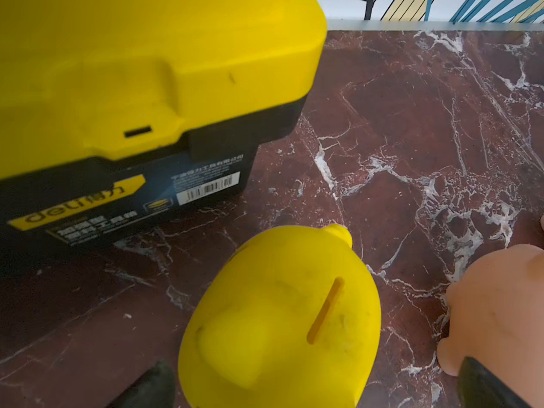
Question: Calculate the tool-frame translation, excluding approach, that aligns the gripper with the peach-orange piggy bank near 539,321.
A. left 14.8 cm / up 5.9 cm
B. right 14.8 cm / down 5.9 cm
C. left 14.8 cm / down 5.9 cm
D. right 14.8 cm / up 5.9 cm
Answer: B. right 14.8 cm / down 5.9 cm

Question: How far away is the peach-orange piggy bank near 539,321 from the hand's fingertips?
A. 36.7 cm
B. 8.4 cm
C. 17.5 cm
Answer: C. 17.5 cm

